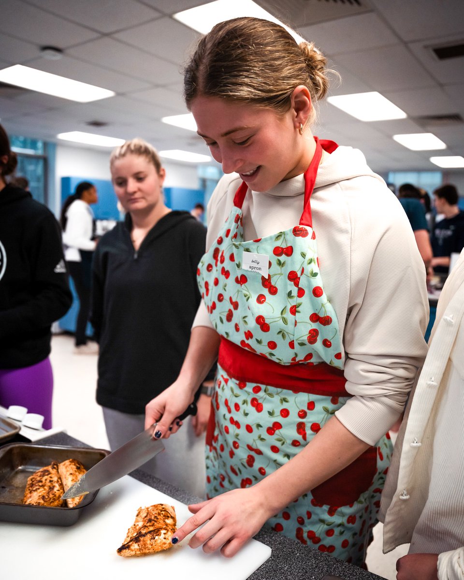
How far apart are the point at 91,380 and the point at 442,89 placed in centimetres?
438

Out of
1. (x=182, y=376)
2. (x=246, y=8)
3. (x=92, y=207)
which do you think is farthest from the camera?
(x=92, y=207)

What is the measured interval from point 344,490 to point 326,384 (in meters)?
0.23

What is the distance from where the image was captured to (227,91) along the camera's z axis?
772 mm

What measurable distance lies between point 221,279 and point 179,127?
6140 mm

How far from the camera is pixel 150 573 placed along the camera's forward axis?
28.2 inches

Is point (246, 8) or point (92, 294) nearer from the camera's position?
point (92, 294)

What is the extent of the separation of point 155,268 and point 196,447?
680 millimetres

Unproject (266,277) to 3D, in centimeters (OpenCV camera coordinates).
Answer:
(7, -2, 91)

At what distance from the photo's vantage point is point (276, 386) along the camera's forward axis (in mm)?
939

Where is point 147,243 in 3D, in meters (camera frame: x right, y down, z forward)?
(-0.31, -0.17, 1.69)

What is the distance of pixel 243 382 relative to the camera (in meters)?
0.99

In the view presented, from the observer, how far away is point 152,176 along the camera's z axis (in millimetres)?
1757

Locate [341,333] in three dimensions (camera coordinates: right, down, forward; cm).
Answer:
(20, 8, 85)

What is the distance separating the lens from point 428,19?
3.04 meters

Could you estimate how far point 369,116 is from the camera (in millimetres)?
5719

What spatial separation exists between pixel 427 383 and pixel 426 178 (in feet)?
36.9

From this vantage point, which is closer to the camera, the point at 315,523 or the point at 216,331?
the point at 315,523

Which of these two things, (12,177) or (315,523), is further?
(12,177)

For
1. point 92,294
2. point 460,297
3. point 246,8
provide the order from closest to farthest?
1. point 460,297
2. point 92,294
3. point 246,8

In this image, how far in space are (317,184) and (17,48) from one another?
12.9 ft

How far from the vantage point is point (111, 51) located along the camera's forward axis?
384 centimetres

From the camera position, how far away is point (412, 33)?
10.7 ft
